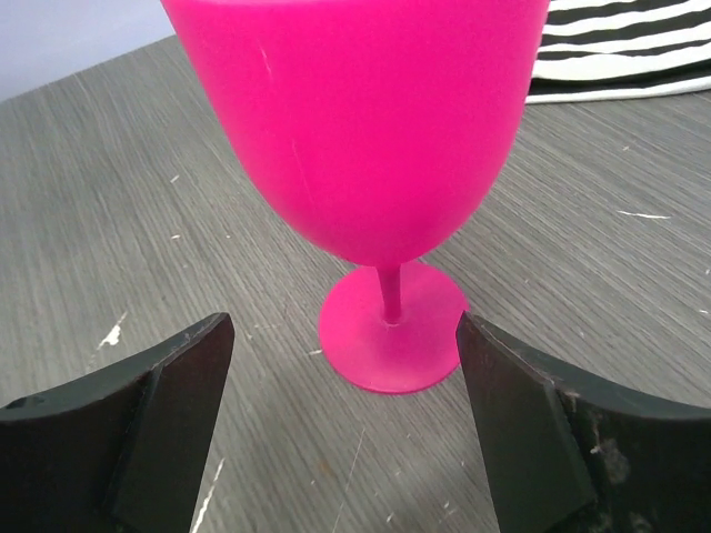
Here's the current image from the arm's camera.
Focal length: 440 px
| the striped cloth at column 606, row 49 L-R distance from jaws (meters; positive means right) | +0.188 |
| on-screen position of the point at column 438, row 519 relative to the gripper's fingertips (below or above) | below |
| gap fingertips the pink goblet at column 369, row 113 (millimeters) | 87 |
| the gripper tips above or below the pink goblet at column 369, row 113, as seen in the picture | below |
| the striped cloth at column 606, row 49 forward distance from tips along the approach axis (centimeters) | 24.3 |
